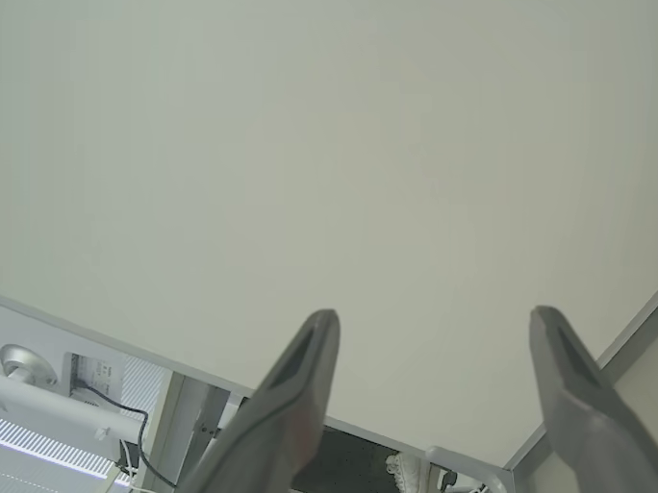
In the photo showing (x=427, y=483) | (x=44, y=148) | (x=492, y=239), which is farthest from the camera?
(x=427, y=483)

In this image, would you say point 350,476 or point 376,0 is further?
point 350,476

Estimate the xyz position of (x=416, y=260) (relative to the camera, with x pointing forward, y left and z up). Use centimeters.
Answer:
(74.2, -13.8, -2.3)

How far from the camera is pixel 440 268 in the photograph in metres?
0.74

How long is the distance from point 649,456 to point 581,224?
689mm

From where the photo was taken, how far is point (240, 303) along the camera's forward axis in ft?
2.75

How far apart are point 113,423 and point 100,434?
53mm

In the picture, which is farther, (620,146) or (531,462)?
(531,462)

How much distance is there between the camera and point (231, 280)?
32.28 inches

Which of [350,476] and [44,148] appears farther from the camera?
[350,476]

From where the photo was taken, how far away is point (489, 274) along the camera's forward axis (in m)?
0.73

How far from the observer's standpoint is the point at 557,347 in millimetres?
87

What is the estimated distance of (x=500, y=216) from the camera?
684mm

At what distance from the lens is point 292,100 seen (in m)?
0.68

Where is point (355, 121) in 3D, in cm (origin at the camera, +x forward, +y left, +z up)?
(67.1, -3.9, 17.2)

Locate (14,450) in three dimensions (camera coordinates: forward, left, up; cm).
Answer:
(280.8, 167.3, -110.8)

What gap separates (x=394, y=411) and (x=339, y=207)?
16.76 inches

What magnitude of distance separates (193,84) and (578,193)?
55.7 centimetres

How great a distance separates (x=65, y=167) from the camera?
0.78 m

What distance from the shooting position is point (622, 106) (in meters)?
0.58

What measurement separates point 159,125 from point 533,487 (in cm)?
96.3

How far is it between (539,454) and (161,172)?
90.5 cm

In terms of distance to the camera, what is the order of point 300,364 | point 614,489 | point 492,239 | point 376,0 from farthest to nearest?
point 492,239 → point 376,0 → point 300,364 → point 614,489
